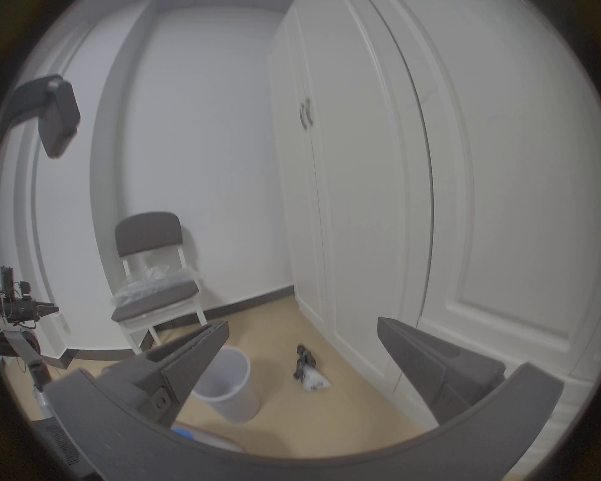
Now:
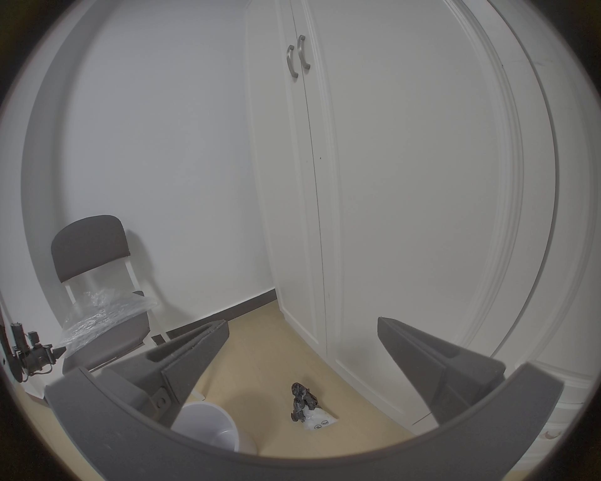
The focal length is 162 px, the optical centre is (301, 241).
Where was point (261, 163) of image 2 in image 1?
[285, 182]
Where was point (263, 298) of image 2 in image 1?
[284, 292]
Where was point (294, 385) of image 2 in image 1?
[299, 347]
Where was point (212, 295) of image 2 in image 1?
[241, 284]
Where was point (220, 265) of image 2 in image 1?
[250, 259]
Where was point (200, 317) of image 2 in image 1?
[229, 301]
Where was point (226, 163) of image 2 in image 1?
[259, 181]
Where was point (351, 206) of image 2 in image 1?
[335, 209]
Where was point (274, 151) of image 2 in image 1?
[294, 175]
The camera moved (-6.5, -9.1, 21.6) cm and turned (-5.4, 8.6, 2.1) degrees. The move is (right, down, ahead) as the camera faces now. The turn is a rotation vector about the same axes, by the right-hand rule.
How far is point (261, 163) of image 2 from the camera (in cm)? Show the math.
In image 1: (285, 182)
Lens distortion: too large to triangulate
Depth ≈ 55.6 cm
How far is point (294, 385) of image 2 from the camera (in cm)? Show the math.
In image 1: (299, 347)
Lens distortion: too large to triangulate
Depth ≈ 42.1 cm
